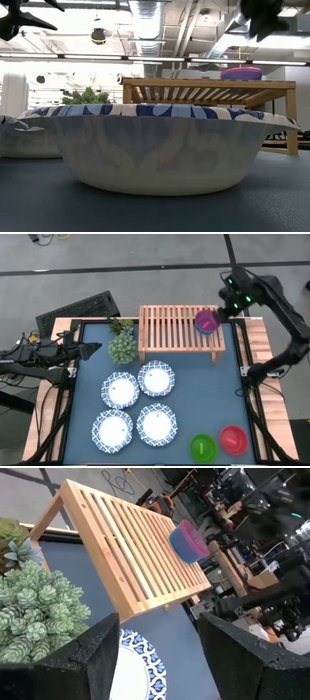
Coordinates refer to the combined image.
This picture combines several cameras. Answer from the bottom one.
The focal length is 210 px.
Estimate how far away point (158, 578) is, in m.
0.400
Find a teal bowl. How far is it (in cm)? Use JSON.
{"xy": [181, 546], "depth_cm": 52.9}
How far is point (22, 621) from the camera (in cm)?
22.7
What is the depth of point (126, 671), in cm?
44.4
